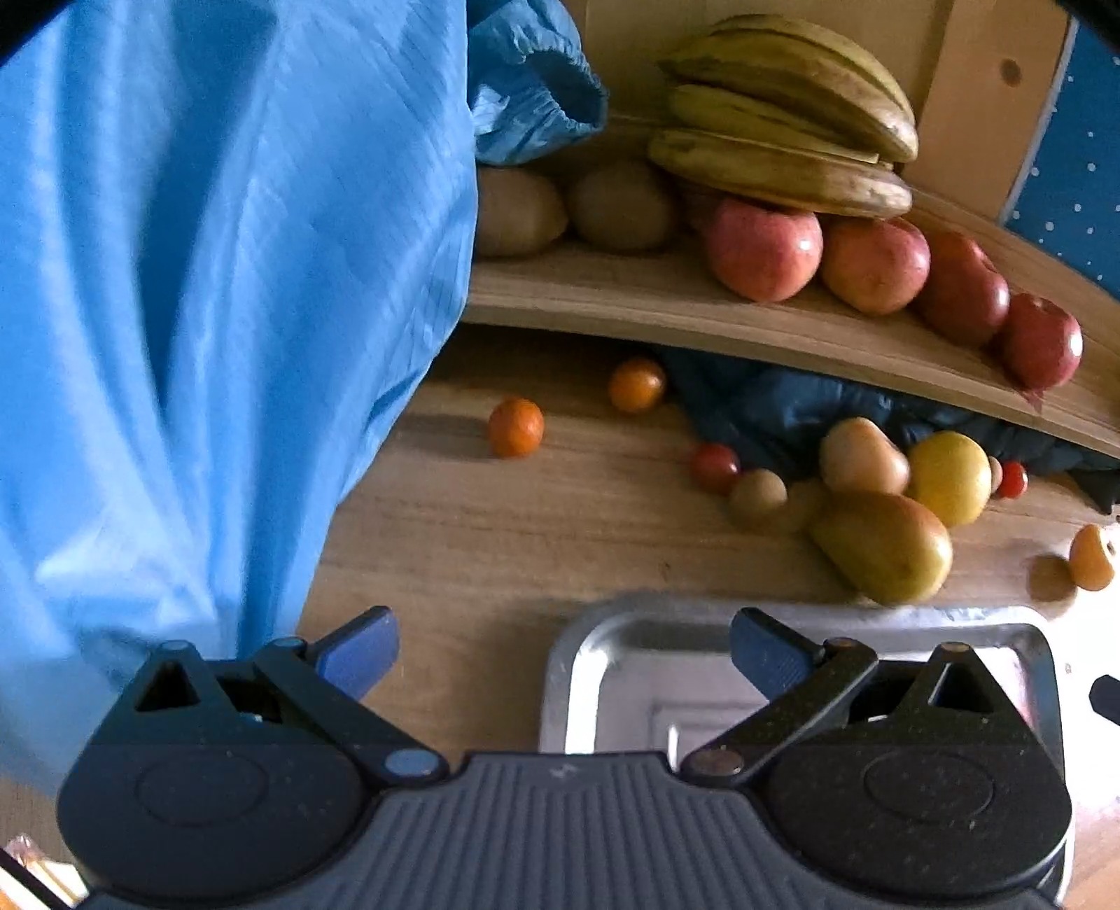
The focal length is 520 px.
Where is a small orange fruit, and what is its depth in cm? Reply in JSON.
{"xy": [515, 428], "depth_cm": 30.9}
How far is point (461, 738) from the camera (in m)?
0.22
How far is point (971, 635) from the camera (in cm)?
21.9
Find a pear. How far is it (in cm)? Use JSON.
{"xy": [888, 544], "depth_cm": 21.6}
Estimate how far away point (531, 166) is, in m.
0.28
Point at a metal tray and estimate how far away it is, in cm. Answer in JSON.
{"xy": [639, 674], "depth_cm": 24.1}
